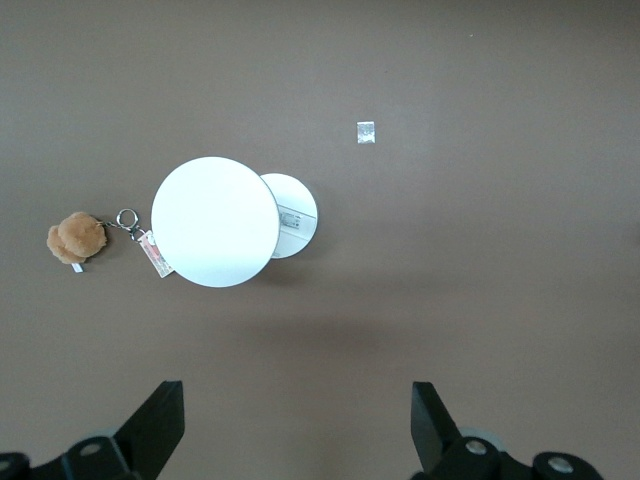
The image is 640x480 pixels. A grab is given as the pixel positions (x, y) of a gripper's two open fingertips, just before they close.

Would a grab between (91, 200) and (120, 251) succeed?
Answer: No

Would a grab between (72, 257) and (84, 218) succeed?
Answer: No

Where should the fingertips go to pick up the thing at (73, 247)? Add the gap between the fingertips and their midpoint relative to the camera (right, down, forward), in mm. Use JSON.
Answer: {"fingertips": [[67, 214], [95, 261]], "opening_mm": 79, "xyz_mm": [-353, -9, 562]}

